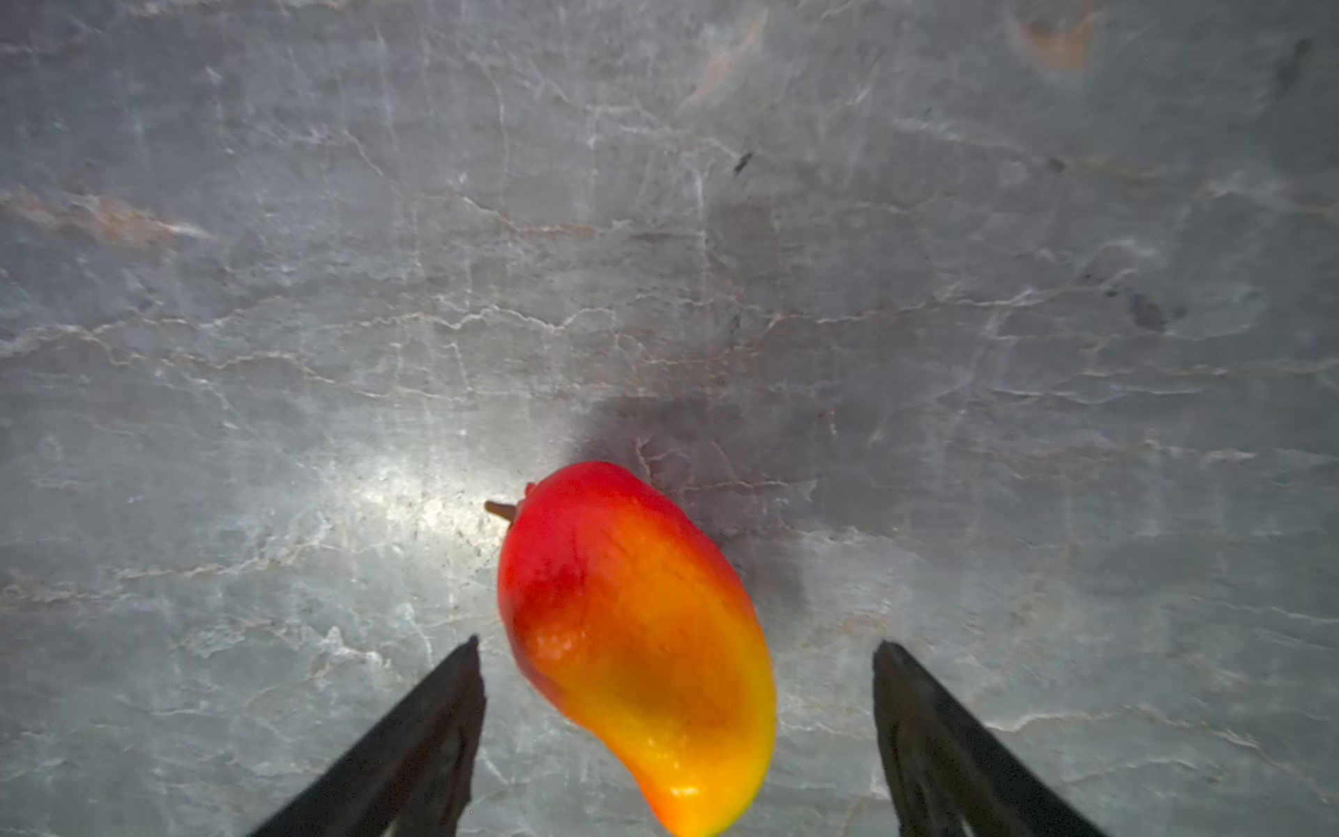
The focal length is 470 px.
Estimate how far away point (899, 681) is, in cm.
8.4
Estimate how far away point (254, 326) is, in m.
0.128
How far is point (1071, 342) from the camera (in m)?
0.121
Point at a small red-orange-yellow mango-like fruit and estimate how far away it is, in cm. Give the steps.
Pixel: (634, 632)
Endpoints: (520, 503), (767, 769)
Span in the image = √((767 − 520)² + (769 − 503)²) = 363 px
True span ≈ 7.6 cm
Depth = focal length × true span ÷ span in the image = 470 × 7.6 ÷ 363 = 9.8 cm
